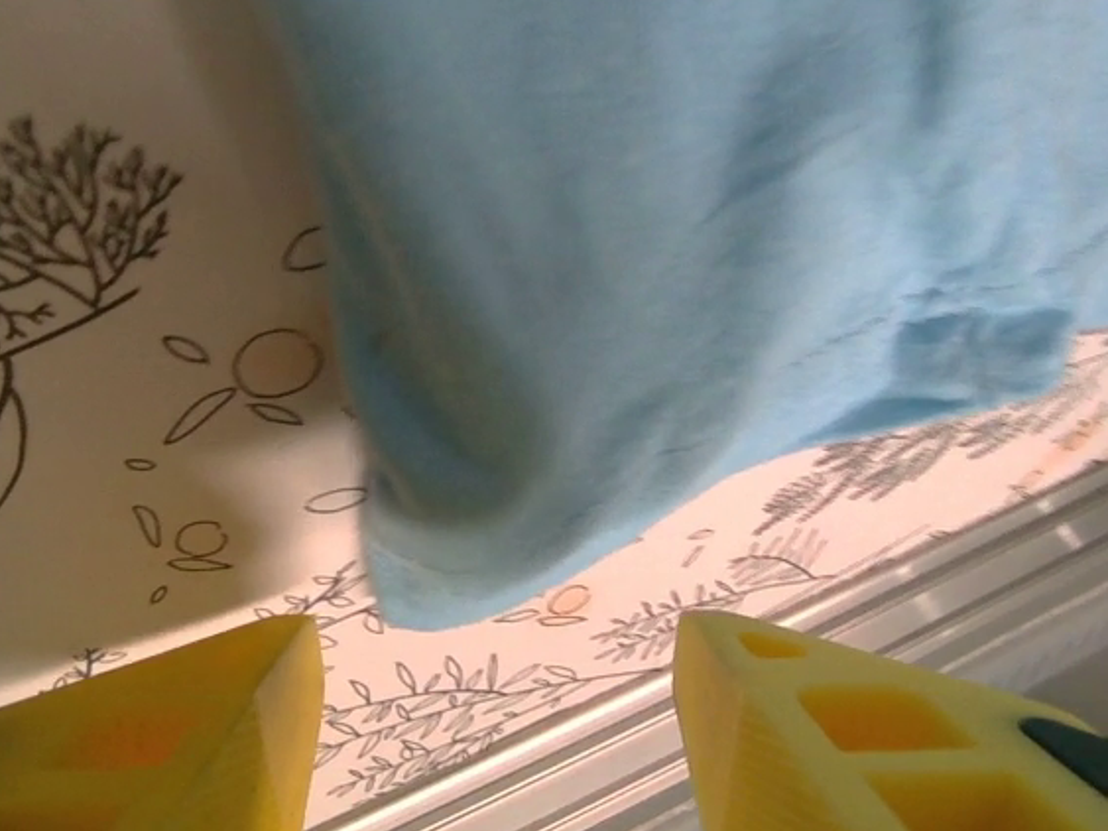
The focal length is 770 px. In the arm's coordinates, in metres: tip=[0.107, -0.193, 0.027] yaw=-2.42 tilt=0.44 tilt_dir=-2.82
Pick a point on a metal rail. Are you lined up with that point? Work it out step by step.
Metal rail: pixel (951, 562)
Spot straight below the gripper: (463, 574)
Gap right in the image ≈ 0.130 m
Gap up in the image ≈ -0.068 m
Image right, in the arm's axes = (cos(yaw), sin(yaw)) = (cos(-2.42), sin(-2.42)) = (-0.751, -0.661)
Image up, in the arm's axes = (-sin(yaw), cos(yaw)) = (0.661, -0.751)
Move = gap right × image right + gap up × image up = 0.130 × (-0.751, -0.661) + (-0.068) × (0.661, -0.751) = (-0.143, -0.035) m
Target = tip + move = (0.107, -0.193) + (-0.143, -0.035) = (-0.036, -0.228) m
Length of the move = √((-0.143)² + (-0.035)²) = 0.147 m
Lined up (within 0.02 m)? 0.147 ≥ 0.02, so no
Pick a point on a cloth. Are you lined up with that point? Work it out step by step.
Cloth: pixel (676, 188)
Spot straight below the gripper: (463, 574)
Gap right in the image ≈ 0.027 m
Gap up in the image ≈ 0.049 m
Image right, in the arm's axes = (cos(yaw), sin(yaw)) = (cos(-2.42), sin(-2.42)) = (-0.751, -0.661)
Image up, in the arm's axes = (-sin(yaw), cos(yaw)) = (0.661, -0.751)
Move = gap right × image right + gap up × image up = 0.027 × (-0.751, -0.661) + 0.049 × (0.661, -0.751) = (0.012, -0.055) m
Target = tip + move = (0.107, -0.193) + (0.012, -0.055) = (0.119, -0.248) m
Length of the move = √(0.012² + (-0.055)²) = 0.056 m
Lined up (within 0.02 m)? 0.056 ≥ 0.02, so no
